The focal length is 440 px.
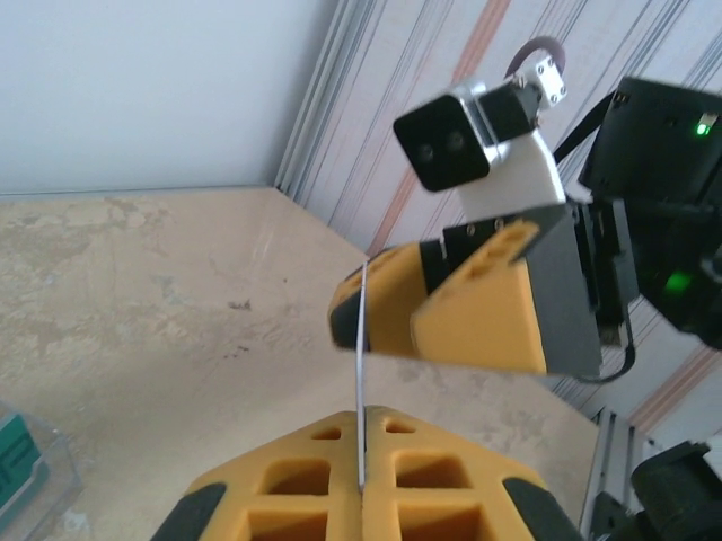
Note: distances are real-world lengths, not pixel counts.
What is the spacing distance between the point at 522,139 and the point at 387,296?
0.091 m

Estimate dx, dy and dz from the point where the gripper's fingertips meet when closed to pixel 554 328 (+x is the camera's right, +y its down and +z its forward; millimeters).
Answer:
(61, -15, 44)

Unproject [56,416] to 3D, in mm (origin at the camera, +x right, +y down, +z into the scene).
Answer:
(-230, 114, 334)

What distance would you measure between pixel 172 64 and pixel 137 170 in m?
0.185

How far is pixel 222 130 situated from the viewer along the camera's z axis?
2.719 feet

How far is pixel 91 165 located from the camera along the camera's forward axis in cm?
67.7

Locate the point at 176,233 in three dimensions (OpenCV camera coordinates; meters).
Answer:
(-0.251, -0.047, 0.612)

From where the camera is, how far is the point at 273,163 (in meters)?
0.974

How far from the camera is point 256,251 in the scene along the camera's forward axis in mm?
658

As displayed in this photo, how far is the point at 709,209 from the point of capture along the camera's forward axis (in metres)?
0.222

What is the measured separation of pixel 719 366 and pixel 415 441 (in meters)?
0.735

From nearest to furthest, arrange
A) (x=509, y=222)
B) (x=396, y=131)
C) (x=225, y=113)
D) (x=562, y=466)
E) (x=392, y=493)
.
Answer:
(x=392, y=493) → (x=509, y=222) → (x=396, y=131) → (x=562, y=466) → (x=225, y=113)

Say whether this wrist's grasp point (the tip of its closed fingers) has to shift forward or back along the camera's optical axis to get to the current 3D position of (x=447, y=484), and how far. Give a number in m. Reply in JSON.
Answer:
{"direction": "back", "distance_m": 0.023}

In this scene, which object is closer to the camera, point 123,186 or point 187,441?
point 187,441

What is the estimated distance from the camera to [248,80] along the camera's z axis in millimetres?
803

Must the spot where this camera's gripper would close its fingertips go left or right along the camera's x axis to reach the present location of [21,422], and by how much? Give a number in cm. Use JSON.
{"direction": "left", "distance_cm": 21.1}

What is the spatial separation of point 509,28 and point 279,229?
0.486m

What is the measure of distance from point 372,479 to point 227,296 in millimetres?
504

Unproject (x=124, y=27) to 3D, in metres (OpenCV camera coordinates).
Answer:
(-0.318, -0.329, 0.596)

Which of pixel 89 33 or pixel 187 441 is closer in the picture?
pixel 187 441

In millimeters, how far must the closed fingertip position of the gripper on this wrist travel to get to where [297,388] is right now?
384

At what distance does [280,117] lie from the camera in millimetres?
924

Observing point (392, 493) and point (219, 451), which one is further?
point (219, 451)

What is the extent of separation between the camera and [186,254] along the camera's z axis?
582 mm

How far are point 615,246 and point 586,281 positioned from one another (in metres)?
0.019

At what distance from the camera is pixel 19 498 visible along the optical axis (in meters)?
0.270

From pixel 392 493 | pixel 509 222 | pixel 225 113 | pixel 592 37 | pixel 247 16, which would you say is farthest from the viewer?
pixel 225 113
